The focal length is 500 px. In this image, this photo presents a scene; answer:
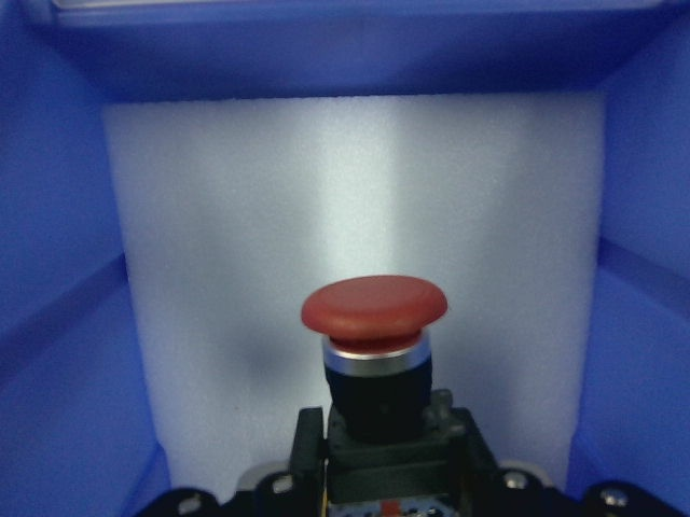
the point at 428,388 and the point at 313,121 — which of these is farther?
the point at 313,121

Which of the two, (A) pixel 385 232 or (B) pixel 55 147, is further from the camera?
(A) pixel 385 232

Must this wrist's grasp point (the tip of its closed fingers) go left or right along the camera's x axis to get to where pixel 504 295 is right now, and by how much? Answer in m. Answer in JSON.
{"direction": "right", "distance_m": 0.050}

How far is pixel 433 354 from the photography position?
0.204 meters

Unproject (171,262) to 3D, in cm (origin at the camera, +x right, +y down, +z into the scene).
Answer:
(-6.7, 0.1, 19.1)

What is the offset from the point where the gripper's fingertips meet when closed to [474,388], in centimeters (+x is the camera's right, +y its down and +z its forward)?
(4.1, -0.4, 4.8)

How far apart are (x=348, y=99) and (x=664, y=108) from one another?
0.098m

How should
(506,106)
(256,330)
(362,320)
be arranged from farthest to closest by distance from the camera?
1. (256,330)
2. (506,106)
3. (362,320)

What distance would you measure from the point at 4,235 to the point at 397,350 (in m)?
0.102

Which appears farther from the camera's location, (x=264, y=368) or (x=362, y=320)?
(x=264, y=368)

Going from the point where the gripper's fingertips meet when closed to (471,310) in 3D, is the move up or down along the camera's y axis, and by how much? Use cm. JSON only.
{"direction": "up", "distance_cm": 3.7}

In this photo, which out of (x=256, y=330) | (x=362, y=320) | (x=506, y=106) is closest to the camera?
(x=362, y=320)

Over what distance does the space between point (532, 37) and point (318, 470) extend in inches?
5.29

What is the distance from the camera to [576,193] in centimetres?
18.6

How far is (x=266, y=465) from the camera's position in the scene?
0.146m

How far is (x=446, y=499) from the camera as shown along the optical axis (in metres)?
0.133

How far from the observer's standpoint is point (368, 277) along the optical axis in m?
0.156

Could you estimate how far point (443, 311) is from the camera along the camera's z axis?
0.144 metres

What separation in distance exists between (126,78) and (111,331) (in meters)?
0.086

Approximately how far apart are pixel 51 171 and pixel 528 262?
16.4cm

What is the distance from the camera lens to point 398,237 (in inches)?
7.50

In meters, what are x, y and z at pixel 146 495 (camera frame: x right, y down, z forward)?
(-0.078, 0.093, 0.195)

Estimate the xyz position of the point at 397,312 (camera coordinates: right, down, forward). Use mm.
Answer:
(13, 14, 134)

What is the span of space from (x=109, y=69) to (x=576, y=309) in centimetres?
18.7

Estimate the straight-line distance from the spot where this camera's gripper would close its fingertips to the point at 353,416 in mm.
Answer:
31

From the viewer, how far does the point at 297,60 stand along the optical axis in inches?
6.10

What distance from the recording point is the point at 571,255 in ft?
0.630
